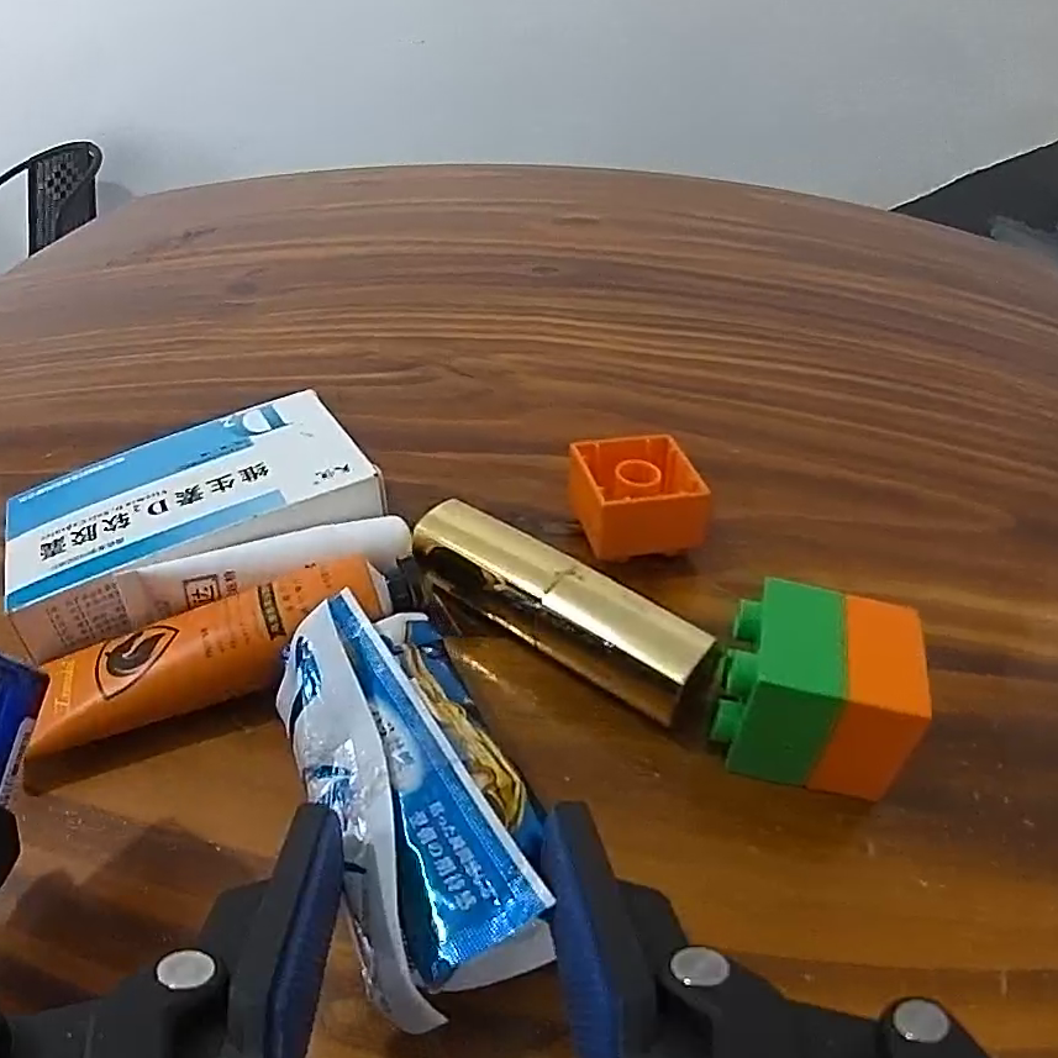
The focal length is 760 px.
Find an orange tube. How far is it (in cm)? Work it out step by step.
Position in the image: (209, 654)
Edges: (186, 611), (219, 702)
Size in the image = √((219 - 186)² + (702 - 611)²) = 97 px
Real size ≈ 2.3 cm
Distance from the camera = focal length · real size / size in the image = 760 · 2.3 / 97 = 18.0 cm
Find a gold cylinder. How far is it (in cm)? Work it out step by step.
Position in the image: (608, 632)
Edges: (536, 647), (584, 565)
Size in the image = √((584 - 536)² + (647 - 565)²) = 95 px
Real size ≈ 2.1 cm
Distance from the camera = focal length · real size / size in the image = 760 · 2.1 / 95 = 16.8 cm
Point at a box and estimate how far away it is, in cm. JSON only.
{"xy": [278, 466], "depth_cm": 20.6}
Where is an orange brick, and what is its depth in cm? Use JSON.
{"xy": [888, 700], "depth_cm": 12.6}
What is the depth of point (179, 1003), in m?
0.071
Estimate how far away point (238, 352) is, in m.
0.325
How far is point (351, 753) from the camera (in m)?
0.131
